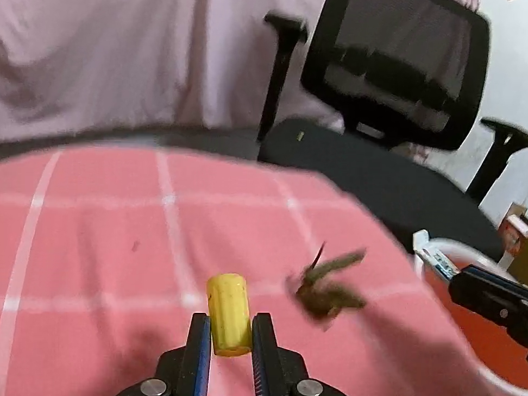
Operator: How wide does the hand have to open to take the small yellow cylinder at x=227, y=318? [m] Number only.
Robot: 0.014
Operator: Figure out the length of the small yellow cylinder at x=227, y=318. [m] Number only.
Robot: 0.031
Operator: Judging from the image, how far is the black office chair at x=394, y=89 from the pink sheet at x=144, y=8? [m] Number only.
Robot: 0.702
Operator: Range to the small yellow cylinder at x=227, y=318? [m] Number only.
Robot: 0.116
Operator: Distance of the pink checked table at x=8, y=296 relative to the small yellow cylinder at x=227, y=318? [m] Number only.
Robot: 0.130
